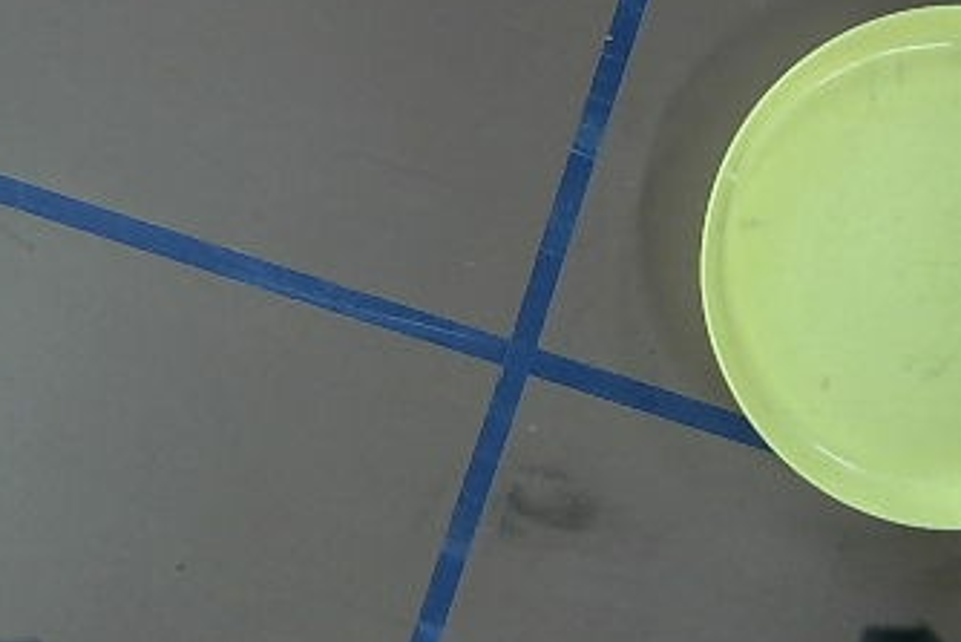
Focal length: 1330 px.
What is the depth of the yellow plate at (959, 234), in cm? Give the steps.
True size ≈ 18.4 cm
Opposite edges: (958, 7), (958, 525)
Apparent size = 525 − 7 = 518 px
Depth = focal length × true size ÷ apparent size = 1330 × 18.4 ÷ 518 = 47.2 cm
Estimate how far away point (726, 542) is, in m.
0.483
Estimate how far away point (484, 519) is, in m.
0.480
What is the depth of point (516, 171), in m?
0.479
